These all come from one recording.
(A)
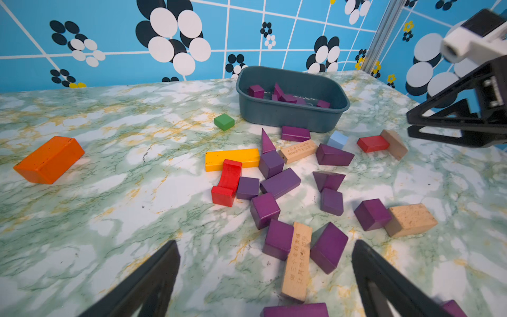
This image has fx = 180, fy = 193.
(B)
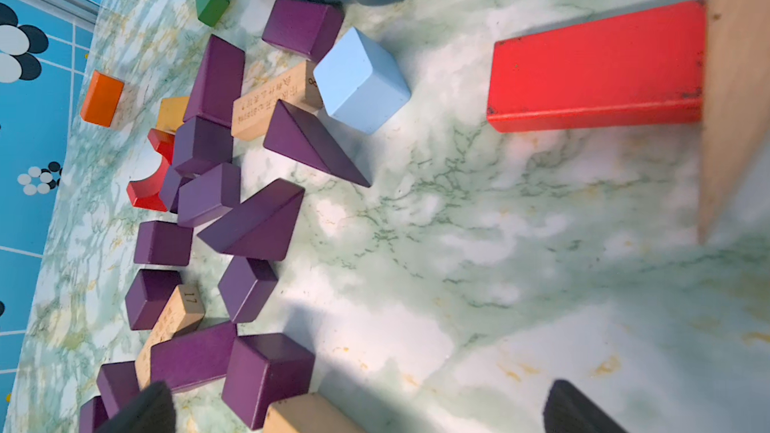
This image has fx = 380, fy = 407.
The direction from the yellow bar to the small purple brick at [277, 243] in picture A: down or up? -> down
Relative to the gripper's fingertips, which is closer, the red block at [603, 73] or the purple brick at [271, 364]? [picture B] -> purple brick
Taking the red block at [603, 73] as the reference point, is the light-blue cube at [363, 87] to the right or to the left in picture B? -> left
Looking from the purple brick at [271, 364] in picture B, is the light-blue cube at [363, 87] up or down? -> up
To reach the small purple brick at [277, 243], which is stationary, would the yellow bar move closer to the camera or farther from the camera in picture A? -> closer
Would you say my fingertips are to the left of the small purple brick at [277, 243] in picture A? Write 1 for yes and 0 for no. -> 1
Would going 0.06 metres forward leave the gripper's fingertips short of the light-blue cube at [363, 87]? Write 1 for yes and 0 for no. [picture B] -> 1
